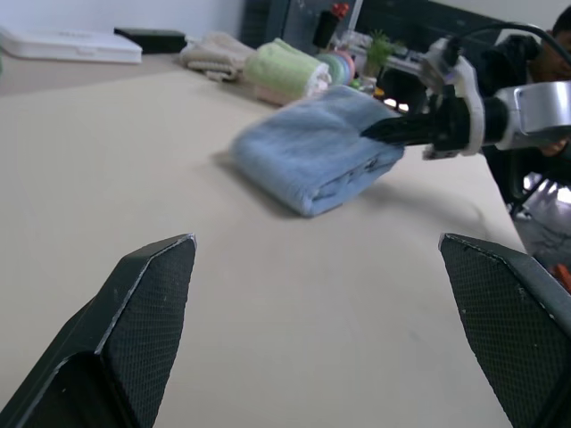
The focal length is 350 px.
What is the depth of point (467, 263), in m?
0.086
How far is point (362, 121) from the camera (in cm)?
36.0
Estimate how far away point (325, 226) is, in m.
0.313
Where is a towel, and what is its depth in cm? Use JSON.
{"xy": [308, 155], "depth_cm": 33.1}
